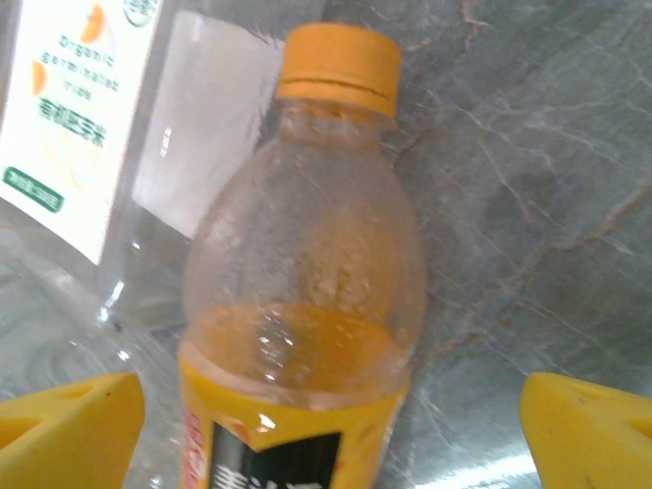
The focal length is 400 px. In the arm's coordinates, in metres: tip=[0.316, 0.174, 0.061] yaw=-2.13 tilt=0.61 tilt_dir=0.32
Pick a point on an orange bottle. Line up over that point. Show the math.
Orange bottle: at (306, 306)
Going straight down, the gripper lands at: (331, 390)
Error right in the image ≈ -0.003 m
Error up in the image ≈ 0.020 m
Image right, in the arm's axes = (cos(yaw), sin(yaw)) = (cos(-2.13), sin(-2.13)) = (-0.531, -0.848)
Image up, in the arm's axes = (-sin(yaw), cos(yaw)) = (0.848, -0.531)
Move = error right · image right + error up · image up = -0.003 · (-0.531, -0.848) + 0.020 · (0.848, -0.531) = (0.019, -0.008) m
New position = tip + move = (0.316, 0.174) + (0.019, -0.008) = (0.335, 0.166) m
Length of the move = √(0.019² + (-0.008)²) = 0.021 m
Already lined up (within 0.02 m)? 0.021 ≥ 0.02, so no
